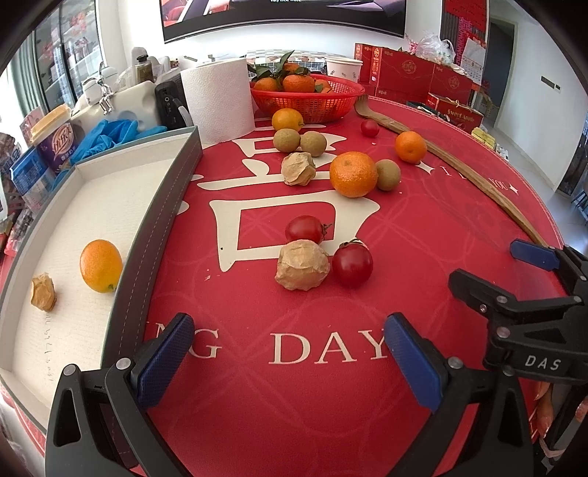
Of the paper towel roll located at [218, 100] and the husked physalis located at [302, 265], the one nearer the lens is the husked physalis.
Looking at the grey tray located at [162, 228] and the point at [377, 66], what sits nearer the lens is the grey tray located at [162, 228].
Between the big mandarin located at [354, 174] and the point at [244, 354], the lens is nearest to the point at [244, 354].
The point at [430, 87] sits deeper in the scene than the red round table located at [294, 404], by 88 centimeters.
